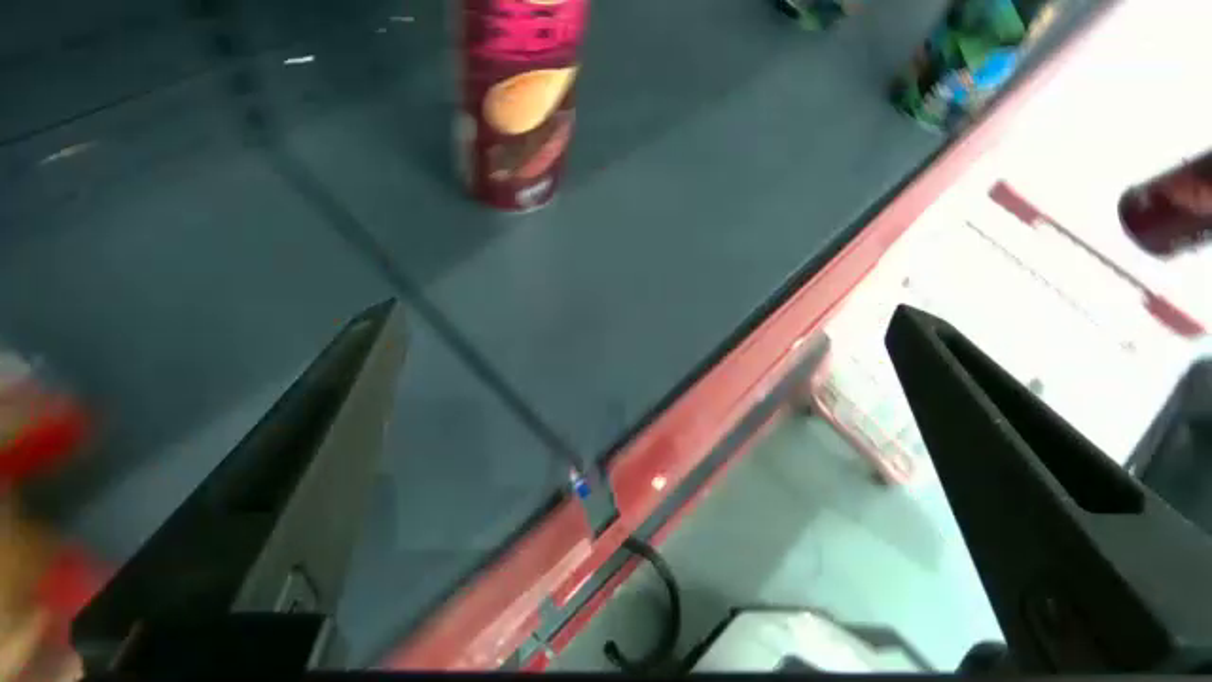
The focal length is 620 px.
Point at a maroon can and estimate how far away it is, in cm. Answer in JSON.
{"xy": [523, 35], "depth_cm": 27.9}
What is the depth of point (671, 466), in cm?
34.8
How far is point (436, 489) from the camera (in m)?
0.299
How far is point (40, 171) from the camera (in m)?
0.315
